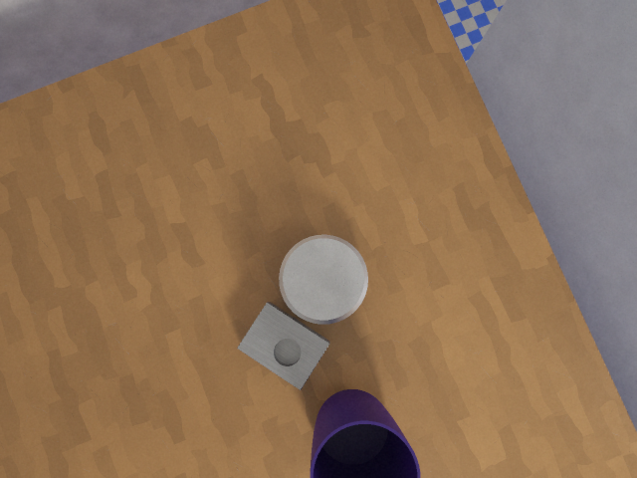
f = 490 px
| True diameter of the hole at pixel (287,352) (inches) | 1 inch |
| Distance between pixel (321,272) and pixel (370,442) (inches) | 7 inches |
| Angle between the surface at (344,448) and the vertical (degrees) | 90° |
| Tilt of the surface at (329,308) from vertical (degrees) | 90° |
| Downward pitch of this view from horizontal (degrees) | 84° |
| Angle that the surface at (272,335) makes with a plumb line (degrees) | 90° |
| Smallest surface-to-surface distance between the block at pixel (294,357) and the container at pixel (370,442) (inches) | 1 inch |
